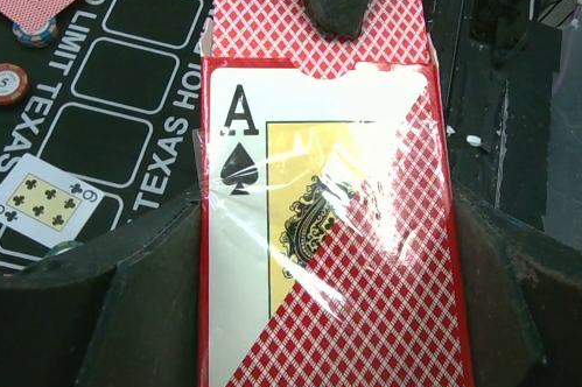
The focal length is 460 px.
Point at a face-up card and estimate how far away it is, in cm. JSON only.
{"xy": [41, 201], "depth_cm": 41.8}
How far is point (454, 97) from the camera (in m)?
0.521
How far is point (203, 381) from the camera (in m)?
0.097
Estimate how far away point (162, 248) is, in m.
0.085
